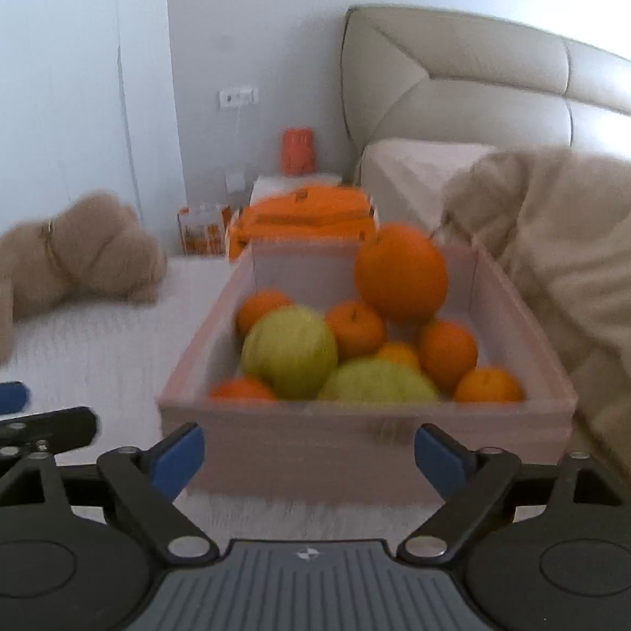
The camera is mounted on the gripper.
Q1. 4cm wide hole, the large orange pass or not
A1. No.

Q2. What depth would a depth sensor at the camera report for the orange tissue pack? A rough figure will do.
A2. 38cm.

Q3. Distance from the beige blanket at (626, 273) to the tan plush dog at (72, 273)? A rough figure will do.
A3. 48cm.

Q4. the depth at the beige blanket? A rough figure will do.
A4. 18cm.

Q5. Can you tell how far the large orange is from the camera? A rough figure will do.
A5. 26cm.

